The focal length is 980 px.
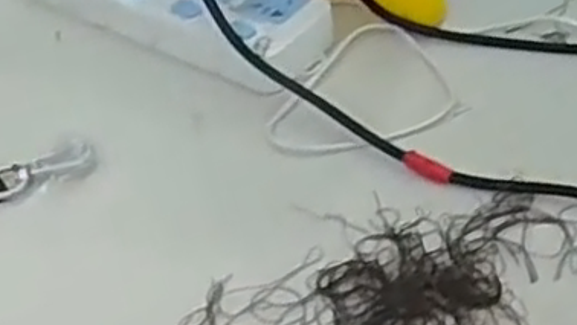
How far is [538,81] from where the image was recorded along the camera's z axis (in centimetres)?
55.5

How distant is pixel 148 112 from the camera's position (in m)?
0.58

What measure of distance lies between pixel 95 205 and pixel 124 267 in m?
0.05

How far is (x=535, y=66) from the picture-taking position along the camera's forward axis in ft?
1.85

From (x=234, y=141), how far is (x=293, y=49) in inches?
2.77

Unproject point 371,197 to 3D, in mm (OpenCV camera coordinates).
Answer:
(44, 18, 516)

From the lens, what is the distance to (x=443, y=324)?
1.480 ft

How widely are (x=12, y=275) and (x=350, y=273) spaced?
165mm

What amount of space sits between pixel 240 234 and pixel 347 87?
0.12 m

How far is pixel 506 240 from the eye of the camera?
479mm

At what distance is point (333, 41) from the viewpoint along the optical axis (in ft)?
1.99

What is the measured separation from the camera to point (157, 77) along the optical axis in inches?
23.75

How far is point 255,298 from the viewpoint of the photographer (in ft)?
1.57

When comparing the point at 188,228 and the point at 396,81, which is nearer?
the point at 188,228

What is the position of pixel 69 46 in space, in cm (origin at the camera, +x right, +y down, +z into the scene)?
(-13.3, -7.2, 63.6)

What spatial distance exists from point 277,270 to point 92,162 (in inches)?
5.05

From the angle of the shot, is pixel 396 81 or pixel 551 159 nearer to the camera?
pixel 551 159

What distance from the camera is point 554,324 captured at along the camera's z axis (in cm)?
44.6

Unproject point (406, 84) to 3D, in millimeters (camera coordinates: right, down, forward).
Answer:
(70, -46, 578)

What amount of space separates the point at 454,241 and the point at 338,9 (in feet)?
0.65
